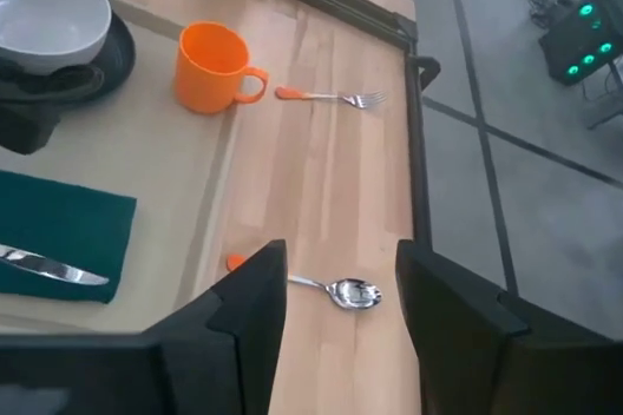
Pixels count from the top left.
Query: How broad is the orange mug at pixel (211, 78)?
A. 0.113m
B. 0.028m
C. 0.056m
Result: A.
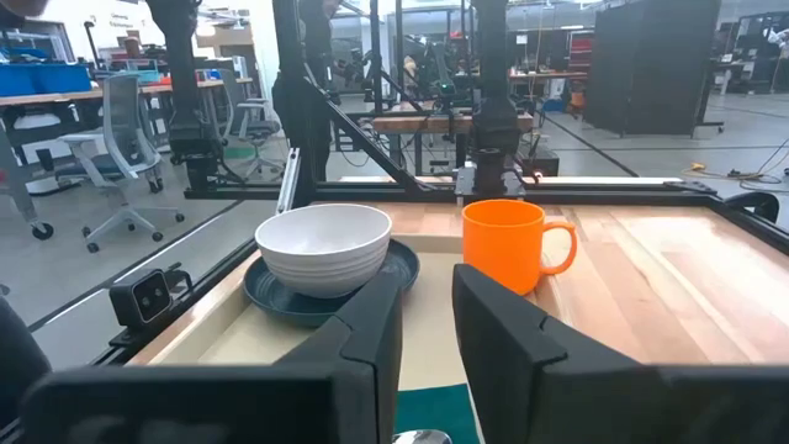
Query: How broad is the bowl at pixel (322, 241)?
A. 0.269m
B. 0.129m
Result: B.
